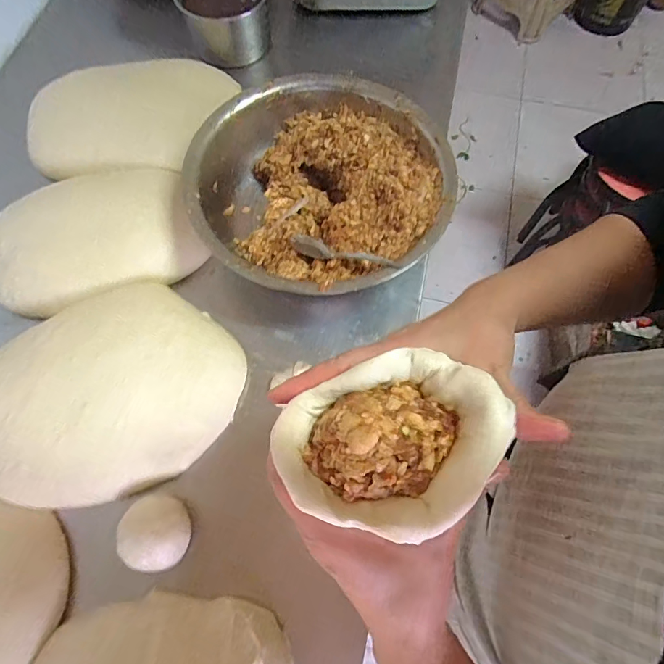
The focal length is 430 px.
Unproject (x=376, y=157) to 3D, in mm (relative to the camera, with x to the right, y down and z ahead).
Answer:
(63, -248, 608)

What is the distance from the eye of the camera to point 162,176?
0.631m

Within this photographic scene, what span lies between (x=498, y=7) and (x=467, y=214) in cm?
134.9

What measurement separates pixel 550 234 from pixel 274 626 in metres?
1.369

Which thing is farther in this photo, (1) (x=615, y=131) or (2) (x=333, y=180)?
(1) (x=615, y=131)

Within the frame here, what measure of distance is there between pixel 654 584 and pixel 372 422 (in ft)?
0.437

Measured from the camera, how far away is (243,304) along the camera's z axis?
24.24 inches

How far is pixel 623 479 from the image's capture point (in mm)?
211

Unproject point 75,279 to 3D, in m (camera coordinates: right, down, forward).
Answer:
(-0.344, -0.070, 0.574)

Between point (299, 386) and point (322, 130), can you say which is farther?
point (322, 130)

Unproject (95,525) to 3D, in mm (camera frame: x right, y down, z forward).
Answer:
(-284, 232, 515)

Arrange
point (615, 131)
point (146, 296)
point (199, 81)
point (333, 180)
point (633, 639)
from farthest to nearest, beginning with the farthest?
point (615, 131) → point (199, 81) → point (333, 180) → point (146, 296) → point (633, 639)

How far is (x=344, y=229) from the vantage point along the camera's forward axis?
0.581 meters

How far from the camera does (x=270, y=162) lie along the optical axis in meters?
0.646

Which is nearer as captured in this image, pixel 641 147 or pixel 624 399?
pixel 624 399

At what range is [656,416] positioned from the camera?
212mm

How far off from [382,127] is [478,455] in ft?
1.880

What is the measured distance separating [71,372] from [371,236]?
407 millimetres

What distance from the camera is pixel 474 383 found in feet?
0.727

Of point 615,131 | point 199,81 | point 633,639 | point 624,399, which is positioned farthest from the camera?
point 615,131

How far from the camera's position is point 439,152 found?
585 millimetres

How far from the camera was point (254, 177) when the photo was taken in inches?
26.85

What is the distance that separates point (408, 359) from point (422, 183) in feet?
1.341
